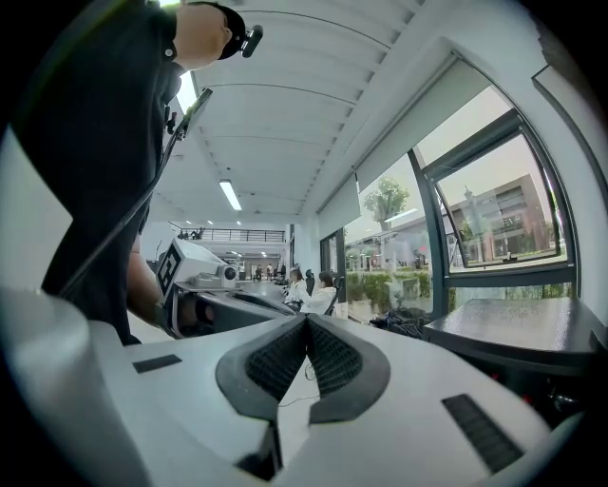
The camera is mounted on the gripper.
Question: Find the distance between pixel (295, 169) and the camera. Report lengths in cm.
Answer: Approx. 227.1 cm.

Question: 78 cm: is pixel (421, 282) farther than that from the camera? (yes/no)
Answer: Yes.

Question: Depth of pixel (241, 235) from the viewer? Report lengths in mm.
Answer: Approx. 4296 mm.

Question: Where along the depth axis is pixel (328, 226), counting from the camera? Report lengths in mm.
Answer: Approx. 2721 mm.

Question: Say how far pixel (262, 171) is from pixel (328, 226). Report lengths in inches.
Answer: Approx. 61.3 in.

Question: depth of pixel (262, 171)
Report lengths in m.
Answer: Approx. 2.260 m.

